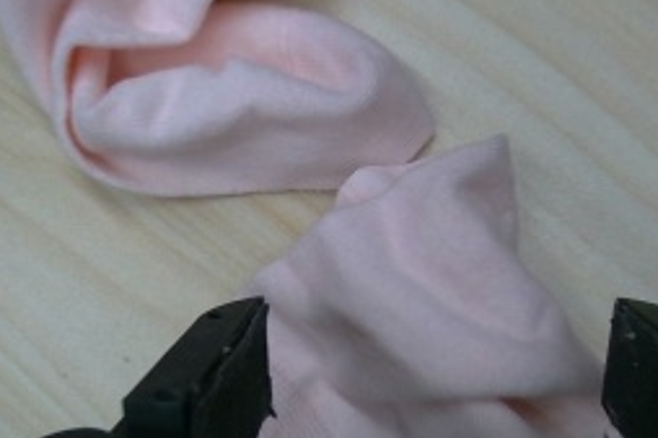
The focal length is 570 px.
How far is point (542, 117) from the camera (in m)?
0.140
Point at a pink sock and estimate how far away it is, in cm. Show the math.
Position in the image: (211, 97)
Edge pixels: (34, 92), (418, 92)
Apparent size = 418 − 34 = 384 px
Actual size ≈ 9.7 cm
Depth = focal length × actual size ÷ apparent size = 570 × 9.7 ÷ 384 = 14.4 cm
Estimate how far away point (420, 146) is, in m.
0.140
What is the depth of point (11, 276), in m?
0.140
